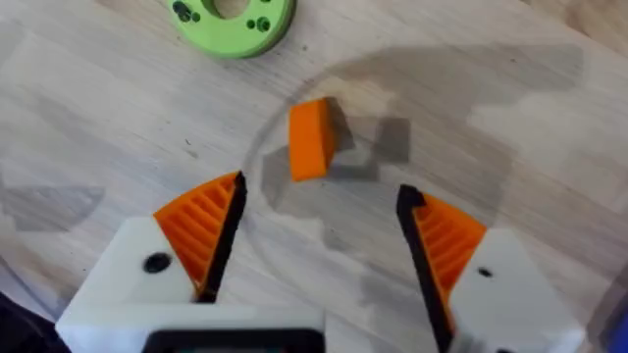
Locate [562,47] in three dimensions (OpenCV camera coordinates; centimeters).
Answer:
(16.6, -8.4, 24.4)

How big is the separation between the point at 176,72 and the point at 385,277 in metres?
0.239

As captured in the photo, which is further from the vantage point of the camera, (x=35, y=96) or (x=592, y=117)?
(x=35, y=96)

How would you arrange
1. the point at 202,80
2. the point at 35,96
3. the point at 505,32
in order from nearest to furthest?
the point at 505,32 → the point at 202,80 → the point at 35,96

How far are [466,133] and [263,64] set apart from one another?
6.31 inches

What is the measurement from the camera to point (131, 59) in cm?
28.4

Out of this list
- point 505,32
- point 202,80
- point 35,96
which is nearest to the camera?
point 505,32

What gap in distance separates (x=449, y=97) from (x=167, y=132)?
22.3 cm

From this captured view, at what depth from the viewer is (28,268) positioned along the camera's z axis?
348 millimetres

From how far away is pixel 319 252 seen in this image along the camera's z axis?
12.00 inches

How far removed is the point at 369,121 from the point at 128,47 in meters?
0.197

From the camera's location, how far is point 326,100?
272mm

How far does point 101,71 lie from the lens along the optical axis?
11.38 inches

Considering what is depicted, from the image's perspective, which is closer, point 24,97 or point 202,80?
point 202,80

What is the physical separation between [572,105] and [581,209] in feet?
0.259

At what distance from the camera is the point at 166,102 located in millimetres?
289

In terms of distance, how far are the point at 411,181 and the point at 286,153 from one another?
0.101m

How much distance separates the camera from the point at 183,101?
0.941 ft

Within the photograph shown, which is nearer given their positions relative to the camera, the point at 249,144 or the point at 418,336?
the point at 249,144

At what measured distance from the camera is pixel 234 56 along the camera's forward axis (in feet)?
0.843

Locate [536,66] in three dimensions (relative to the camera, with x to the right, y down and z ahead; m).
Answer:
(0.151, -0.073, 0.249)

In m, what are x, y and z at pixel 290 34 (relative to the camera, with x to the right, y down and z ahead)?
(-0.020, -0.100, 0.264)

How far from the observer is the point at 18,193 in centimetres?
32.8
